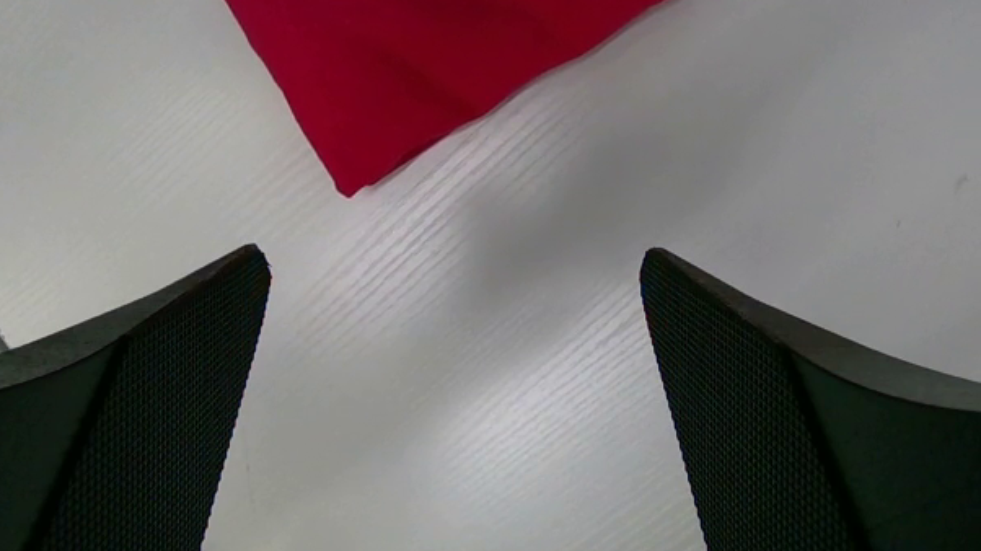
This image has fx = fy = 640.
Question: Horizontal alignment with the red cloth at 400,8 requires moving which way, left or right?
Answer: left

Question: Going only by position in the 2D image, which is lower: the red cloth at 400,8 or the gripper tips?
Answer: the gripper tips

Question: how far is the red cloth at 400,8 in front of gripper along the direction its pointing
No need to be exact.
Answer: about 0.15 m

